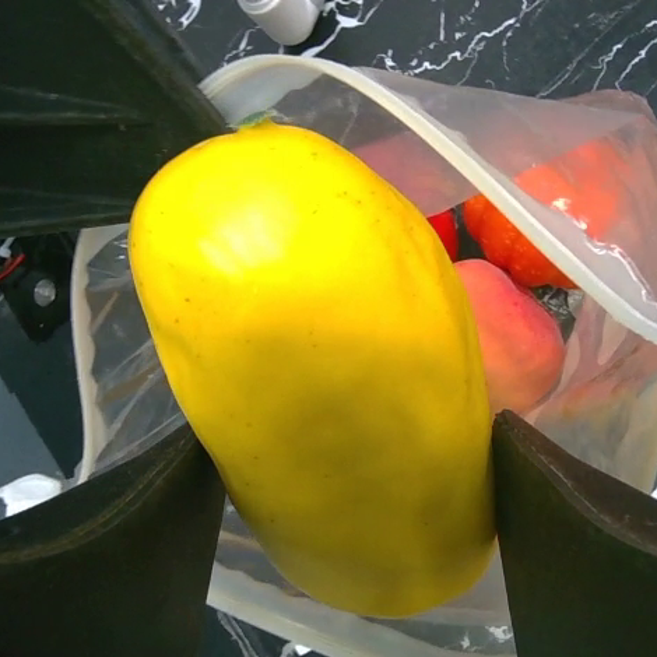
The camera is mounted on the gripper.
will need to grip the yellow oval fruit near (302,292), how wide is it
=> approx. 5.5 centimeters
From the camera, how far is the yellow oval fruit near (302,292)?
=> approx. 9.4 centimeters
